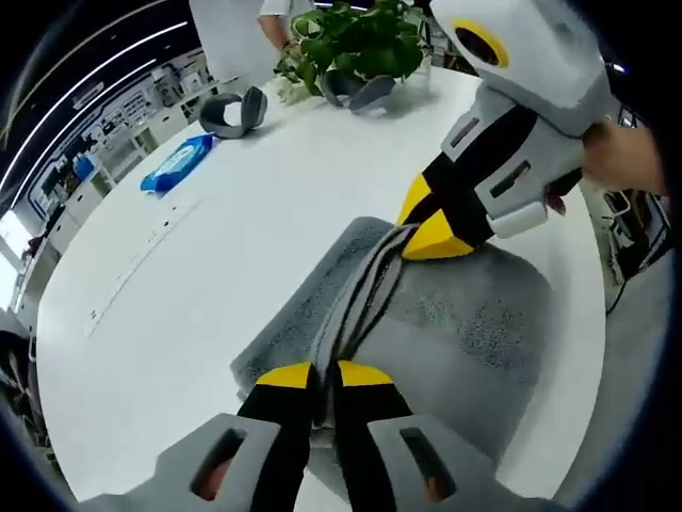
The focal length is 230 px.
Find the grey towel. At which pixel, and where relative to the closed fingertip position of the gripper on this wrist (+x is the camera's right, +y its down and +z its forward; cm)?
(469,331), offset (8.7, -0.7, -0.9)

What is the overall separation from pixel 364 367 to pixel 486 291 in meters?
0.10

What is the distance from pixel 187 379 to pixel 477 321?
0.741ft

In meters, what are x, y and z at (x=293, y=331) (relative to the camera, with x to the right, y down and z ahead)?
(-0.025, 0.045, 0.137)

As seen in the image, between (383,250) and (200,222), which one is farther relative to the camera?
(200,222)

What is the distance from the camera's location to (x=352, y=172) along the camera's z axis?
265mm

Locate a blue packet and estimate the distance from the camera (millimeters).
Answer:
(176, 168), 331 millimeters

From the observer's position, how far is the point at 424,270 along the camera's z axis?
0.14 metres

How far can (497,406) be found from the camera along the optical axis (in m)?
0.09

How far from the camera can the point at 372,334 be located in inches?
5.00

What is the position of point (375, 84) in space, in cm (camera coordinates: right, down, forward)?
(7.8, -31.7, 31.4)

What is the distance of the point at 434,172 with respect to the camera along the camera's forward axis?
0.13 metres

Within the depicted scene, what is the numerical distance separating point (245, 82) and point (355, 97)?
9.170ft

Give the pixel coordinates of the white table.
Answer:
(213,267)

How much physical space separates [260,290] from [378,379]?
13.1cm

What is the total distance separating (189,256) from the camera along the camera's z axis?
0.725ft

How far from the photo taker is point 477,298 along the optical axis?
0.12 m

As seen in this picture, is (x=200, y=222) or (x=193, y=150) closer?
(x=200, y=222)

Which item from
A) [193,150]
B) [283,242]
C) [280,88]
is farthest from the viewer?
[280,88]

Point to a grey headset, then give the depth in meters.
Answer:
(234, 110), 0.566 meters

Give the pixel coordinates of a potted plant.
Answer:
[358,43]

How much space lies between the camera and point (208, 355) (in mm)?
155
